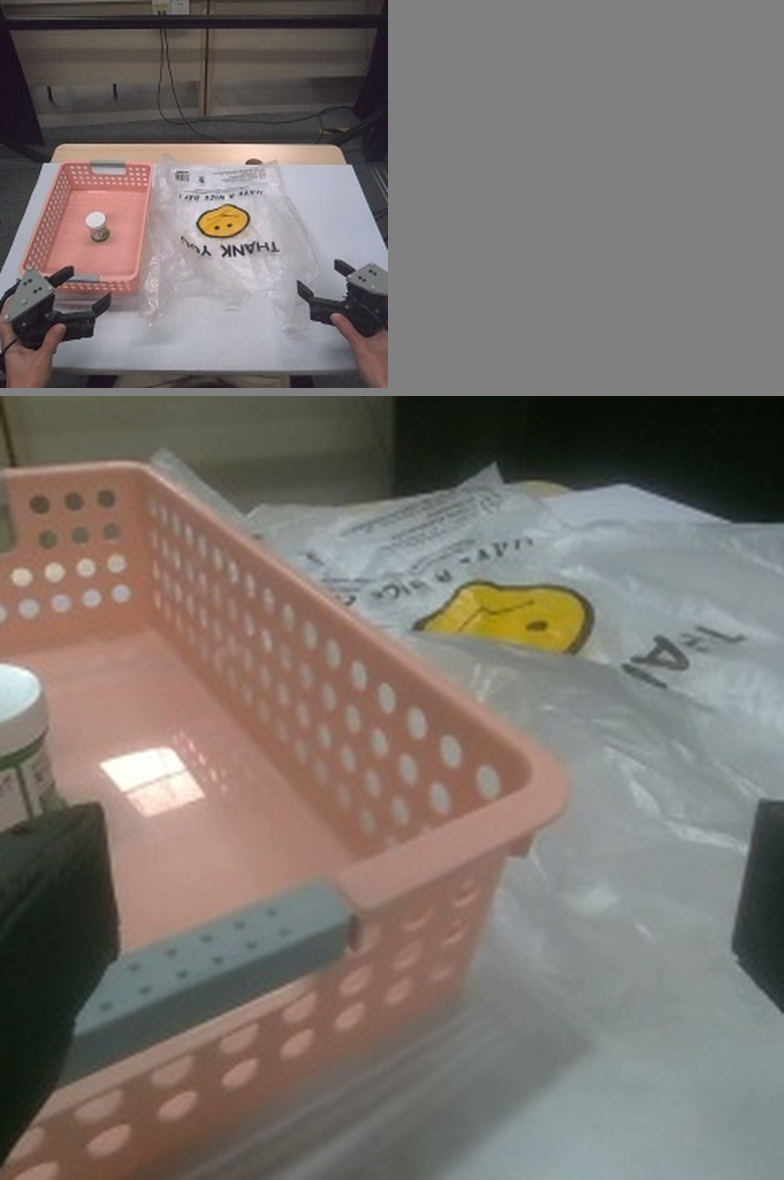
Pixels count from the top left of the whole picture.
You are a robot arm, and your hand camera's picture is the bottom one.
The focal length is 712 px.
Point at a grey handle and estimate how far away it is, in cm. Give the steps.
Pixel: (207, 962)
Opposite edges: (179, 936), (217, 1016)
Apparent size = √((217 − 179)² + (1016 − 936)²) = 89 px
Physical size ≈ 1.4 cm
Depth = focal length × physical size / apparent size = 712 × 1.4 / 89 = 11.2 cm
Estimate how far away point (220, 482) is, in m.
1.633
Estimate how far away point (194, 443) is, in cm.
154.8
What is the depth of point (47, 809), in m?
0.239
